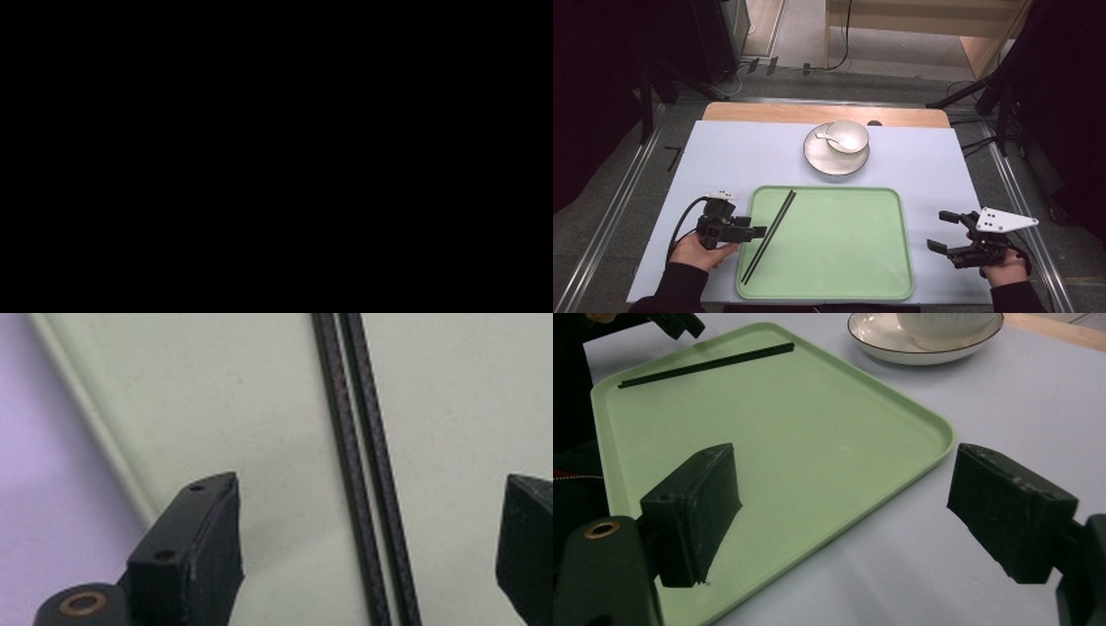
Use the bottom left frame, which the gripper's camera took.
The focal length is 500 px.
In terms of distance to the camera, which is greater: the point at (45,565) or the point at (322,468)?

The point at (322,468).

Between the chopsticks at pixel (368,493) and the point at (483,493), what's the distance?

Approx. 1.7 in.

How far does the chopsticks at pixel (368,493) lie from the point of view of this shot?

Approx. 5.8 in.

Check whether the point at (285,556) lies at a greater depth than the point at (510,420). Reply YES or NO.

NO.

